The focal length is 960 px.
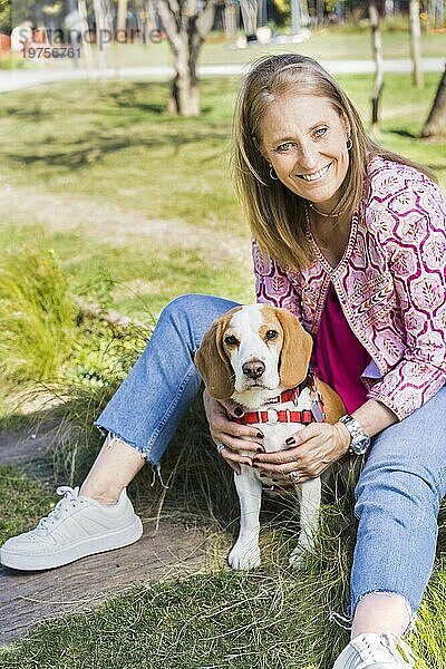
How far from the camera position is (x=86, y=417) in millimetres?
3451

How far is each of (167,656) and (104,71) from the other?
6294 millimetres

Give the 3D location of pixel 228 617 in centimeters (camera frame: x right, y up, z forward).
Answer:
(1, -73, 250)

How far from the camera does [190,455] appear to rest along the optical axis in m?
3.20

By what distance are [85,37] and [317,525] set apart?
5833 mm

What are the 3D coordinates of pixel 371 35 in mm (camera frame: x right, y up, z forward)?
(1009, 2029, 6535)

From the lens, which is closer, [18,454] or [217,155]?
[18,454]

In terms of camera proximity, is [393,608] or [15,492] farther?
[15,492]

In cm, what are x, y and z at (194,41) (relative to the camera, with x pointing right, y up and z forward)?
(-21, 220, 725)

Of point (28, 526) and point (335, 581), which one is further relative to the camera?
point (28, 526)

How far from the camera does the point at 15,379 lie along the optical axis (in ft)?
14.5

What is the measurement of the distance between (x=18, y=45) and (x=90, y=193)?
1295mm

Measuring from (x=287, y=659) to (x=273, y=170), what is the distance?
133 cm

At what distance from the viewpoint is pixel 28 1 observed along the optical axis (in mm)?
7367

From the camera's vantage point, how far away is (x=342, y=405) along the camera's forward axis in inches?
105

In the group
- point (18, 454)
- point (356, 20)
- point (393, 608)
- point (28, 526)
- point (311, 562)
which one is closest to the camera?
point (393, 608)

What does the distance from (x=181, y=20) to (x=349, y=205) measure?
5.04 m

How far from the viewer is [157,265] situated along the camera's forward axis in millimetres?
6484

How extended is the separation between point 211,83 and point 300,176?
5143 millimetres

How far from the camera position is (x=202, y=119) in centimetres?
763

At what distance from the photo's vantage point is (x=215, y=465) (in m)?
3.15

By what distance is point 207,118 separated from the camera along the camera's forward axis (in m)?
7.59

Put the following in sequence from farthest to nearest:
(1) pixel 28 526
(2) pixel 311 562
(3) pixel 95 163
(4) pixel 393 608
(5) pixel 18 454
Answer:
(3) pixel 95 163 → (5) pixel 18 454 → (1) pixel 28 526 → (2) pixel 311 562 → (4) pixel 393 608
